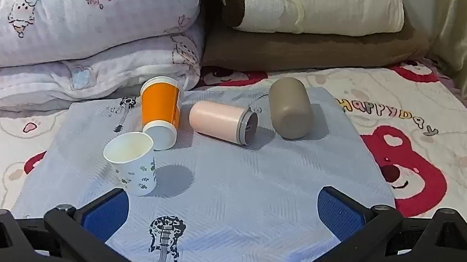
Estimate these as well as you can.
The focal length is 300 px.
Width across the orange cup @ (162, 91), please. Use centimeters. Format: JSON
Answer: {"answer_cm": 6.9}
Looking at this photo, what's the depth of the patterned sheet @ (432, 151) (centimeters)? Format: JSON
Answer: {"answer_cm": 49.8}
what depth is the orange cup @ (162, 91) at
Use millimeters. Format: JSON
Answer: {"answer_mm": 557}
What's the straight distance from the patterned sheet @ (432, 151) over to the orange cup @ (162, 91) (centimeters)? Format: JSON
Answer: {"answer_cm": 55.7}
